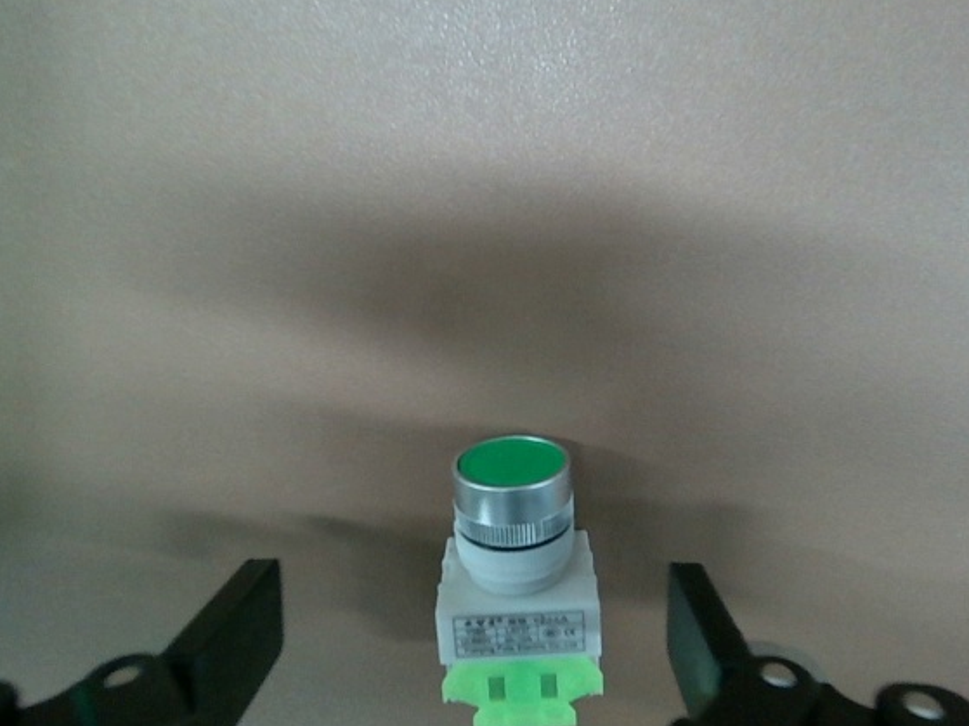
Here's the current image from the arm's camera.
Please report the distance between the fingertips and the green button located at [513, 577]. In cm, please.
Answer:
1.5 cm
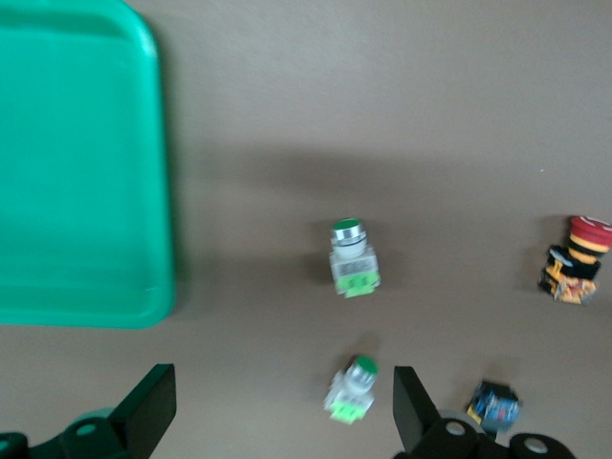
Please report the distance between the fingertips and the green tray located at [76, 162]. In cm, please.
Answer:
27.0 cm
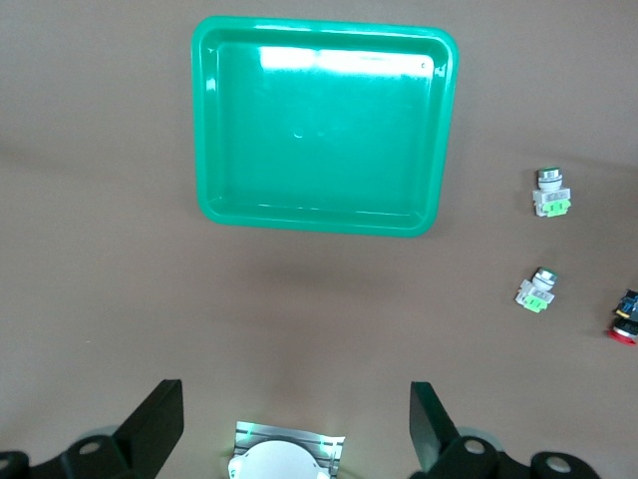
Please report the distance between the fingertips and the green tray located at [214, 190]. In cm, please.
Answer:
43.3 cm
